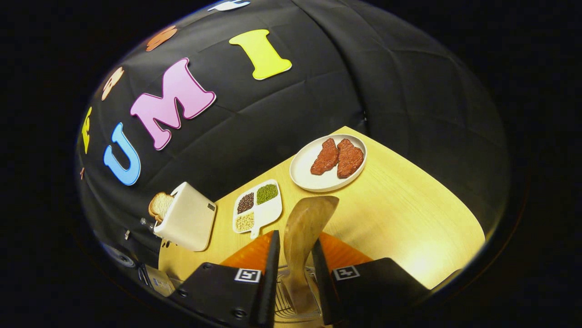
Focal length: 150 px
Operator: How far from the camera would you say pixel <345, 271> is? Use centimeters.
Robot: 6.0
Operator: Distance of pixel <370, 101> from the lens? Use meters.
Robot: 0.581
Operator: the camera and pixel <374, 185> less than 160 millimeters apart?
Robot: no
